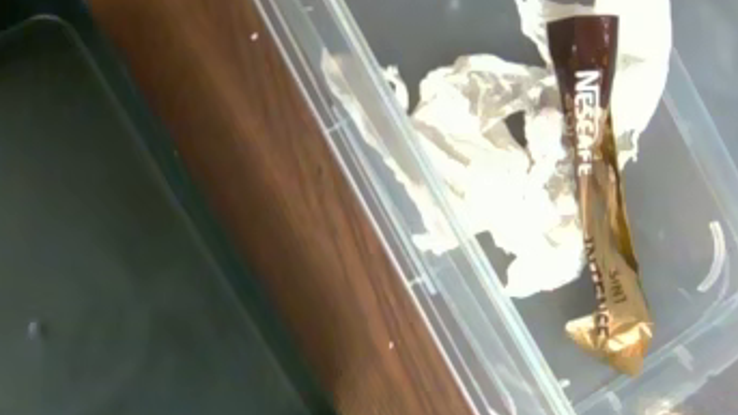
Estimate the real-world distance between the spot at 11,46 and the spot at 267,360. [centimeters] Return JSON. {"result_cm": 18.7}
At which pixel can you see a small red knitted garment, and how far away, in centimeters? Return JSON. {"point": null, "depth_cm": null}
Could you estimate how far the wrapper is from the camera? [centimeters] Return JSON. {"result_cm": 33.7}
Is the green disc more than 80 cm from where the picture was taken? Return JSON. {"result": null}
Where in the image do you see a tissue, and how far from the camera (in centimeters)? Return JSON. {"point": [474, 123], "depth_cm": 34.2}
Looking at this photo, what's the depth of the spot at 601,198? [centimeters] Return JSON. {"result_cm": 33.8}
